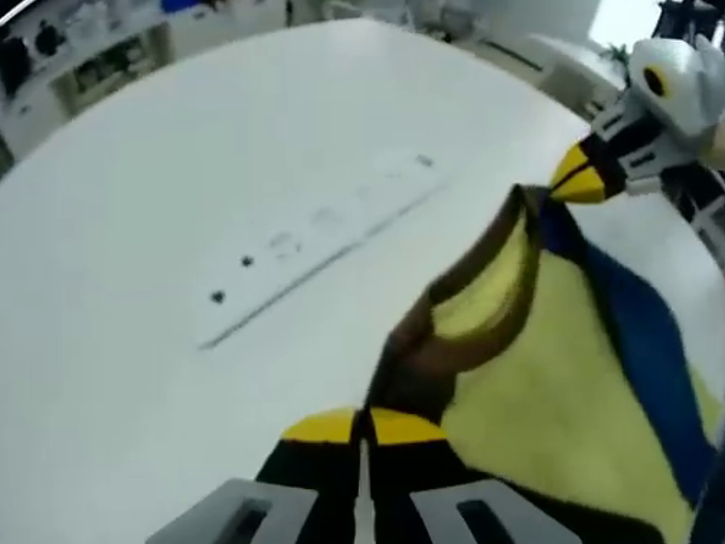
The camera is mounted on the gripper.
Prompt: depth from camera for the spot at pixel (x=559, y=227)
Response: It's roughly 23 cm from the lens.

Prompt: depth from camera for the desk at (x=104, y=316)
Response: It's roughly 17 cm from the lens.

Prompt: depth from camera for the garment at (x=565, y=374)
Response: It's roughly 17 cm from the lens.

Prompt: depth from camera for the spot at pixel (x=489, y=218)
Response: It's roughly 26 cm from the lens.

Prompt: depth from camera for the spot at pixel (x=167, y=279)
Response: It's roughly 20 cm from the lens.

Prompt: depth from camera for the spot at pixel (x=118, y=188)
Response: It's roughly 24 cm from the lens.

